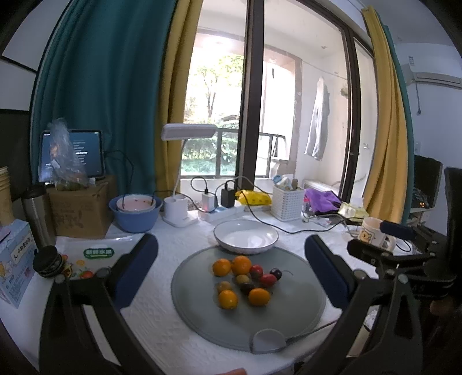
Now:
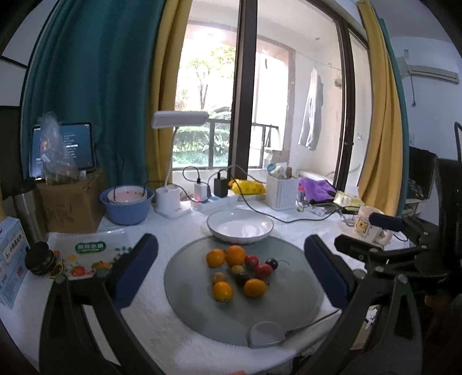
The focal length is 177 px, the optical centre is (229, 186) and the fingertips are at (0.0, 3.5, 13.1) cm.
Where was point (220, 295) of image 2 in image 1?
[225, 303]
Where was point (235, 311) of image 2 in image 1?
[239, 319]
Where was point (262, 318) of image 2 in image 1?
[265, 325]
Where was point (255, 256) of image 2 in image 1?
[260, 266]
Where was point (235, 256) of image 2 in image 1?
[240, 266]
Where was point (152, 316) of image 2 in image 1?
[160, 322]
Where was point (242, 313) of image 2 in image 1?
[245, 321]
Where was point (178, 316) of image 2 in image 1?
[184, 322]
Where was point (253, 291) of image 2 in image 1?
[257, 300]
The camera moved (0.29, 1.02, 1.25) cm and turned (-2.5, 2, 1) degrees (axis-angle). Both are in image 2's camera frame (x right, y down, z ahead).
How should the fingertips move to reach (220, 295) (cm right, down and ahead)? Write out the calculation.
Match in image 1: (225, 303)
Lens distortion: too large to triangulate
Estimated depth ~ 23.8 cm
Right of the camera ~ -1.5 cm
Down from the camera ~ 17.0 cm
Offset = (right, down, depth) - fingertips = (-1.5, 17.0, 23.8) - (0.0, 3.5, 13.1) = (-1.5, 13.5, 10.7) cm
Is that point where the fingertips would close? no
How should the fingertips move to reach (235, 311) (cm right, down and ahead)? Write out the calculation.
Match in image 1: (239, 319)
Lens distortion: too large to triangulate
Estimated depth ~ 22.7 cm
Right of the camera ~ 0.8 cm
Down from the camera ~ 19.6 cm
Offset = (right, down, depth) - fingertips = (0.8, 19.6, 22.7) - (0.0, 3.5, 13.1) = (0.8, 16.1, 9.6) cm
Is that point where the fingertips would close? no
